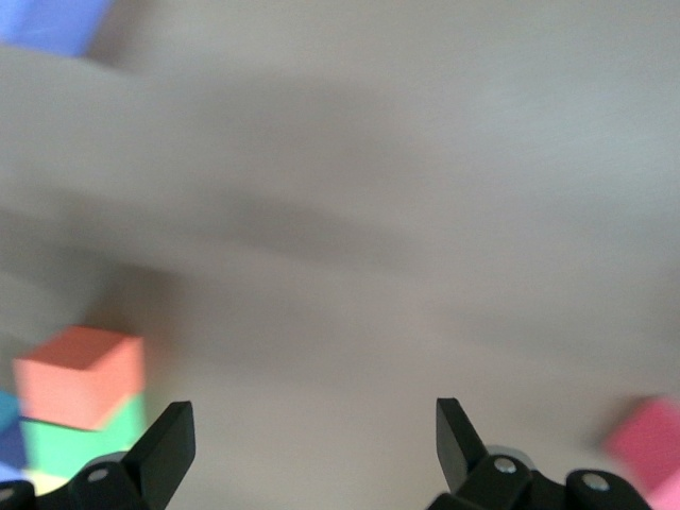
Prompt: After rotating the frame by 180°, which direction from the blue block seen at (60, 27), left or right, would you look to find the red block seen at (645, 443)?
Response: left

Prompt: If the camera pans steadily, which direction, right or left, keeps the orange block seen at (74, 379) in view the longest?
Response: left

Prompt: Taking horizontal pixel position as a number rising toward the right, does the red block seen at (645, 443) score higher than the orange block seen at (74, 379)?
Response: yes

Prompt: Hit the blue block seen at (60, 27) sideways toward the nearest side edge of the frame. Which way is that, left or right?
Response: left

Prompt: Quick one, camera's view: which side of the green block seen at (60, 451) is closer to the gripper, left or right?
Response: right

